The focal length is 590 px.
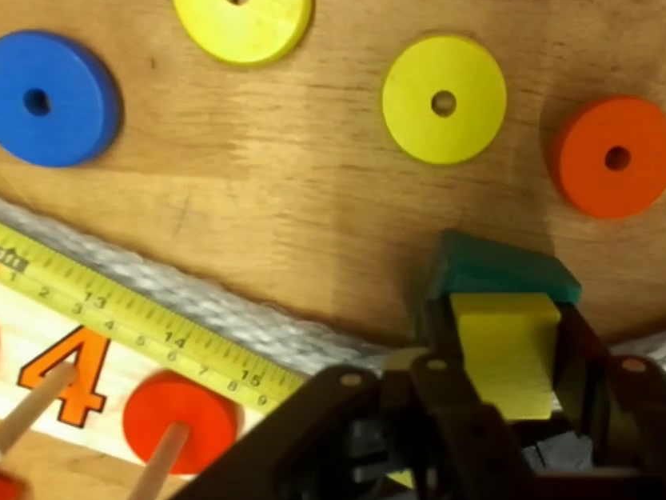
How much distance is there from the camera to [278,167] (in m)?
0.188

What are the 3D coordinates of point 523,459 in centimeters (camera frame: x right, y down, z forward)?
(2.9, 3.2, 8.7)

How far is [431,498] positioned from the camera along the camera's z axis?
10.2cm

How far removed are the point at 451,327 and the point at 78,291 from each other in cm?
11.0

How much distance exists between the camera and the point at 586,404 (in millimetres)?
133

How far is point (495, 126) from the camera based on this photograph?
0.167 metres

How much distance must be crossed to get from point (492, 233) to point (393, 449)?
9.2cm

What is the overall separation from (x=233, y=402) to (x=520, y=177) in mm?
120

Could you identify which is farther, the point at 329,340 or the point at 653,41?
the point at 329,340

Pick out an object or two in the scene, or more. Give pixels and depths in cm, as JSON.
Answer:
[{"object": "dark green block", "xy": [497, 266], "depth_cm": 16.7}, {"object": "yellow block", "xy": [509, 356], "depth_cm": 15.0}, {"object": "pegboard", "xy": [13, 318], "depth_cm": 19.9}, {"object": "tape-measure blade", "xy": [81, 291], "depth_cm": 18.1}]

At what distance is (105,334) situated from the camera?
0.605ft

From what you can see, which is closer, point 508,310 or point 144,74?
point 508,310

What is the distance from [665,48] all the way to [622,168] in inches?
1.46

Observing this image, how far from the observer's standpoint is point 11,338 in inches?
7.94

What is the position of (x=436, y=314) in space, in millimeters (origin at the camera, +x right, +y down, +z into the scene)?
(28, 17, 154)

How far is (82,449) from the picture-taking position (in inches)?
9.06

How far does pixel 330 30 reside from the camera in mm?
173
